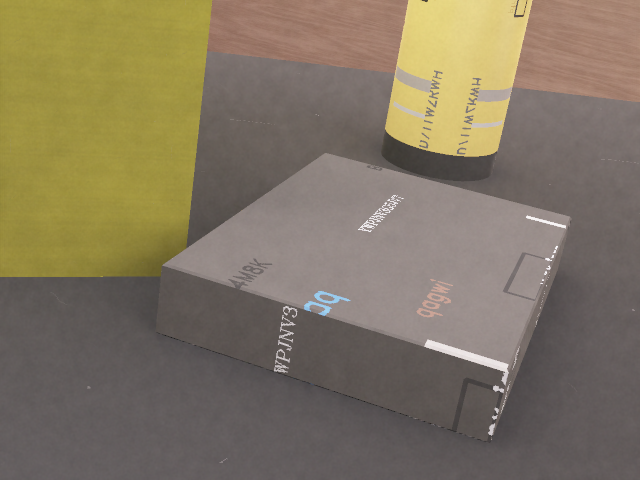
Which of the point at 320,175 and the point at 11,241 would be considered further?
the point at 320,175

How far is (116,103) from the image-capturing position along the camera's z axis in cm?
35.0

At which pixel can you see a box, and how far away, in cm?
(373, 290), 33.7 cm

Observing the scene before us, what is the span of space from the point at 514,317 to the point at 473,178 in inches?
9.09

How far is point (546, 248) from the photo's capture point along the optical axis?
39.9cm

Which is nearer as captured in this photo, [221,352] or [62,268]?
[221,352]

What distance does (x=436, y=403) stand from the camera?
311 millimetres

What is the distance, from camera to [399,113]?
21.75 inches

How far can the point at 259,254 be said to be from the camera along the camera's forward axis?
0.350 meters

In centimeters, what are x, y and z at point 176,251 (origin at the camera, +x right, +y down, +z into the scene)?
(-5.6, 0.5, 38.2)

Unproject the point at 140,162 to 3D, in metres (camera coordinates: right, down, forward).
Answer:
(-0.067, -0.029, 0.362)

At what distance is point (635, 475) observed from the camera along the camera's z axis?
306 mm

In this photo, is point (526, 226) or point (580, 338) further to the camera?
point (526, 226)

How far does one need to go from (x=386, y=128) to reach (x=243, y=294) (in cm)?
26.7

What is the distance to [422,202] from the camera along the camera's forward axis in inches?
16.83

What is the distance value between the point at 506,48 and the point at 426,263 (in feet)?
0.679

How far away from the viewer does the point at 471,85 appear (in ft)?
1.736

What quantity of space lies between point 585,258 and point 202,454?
0.255 metres
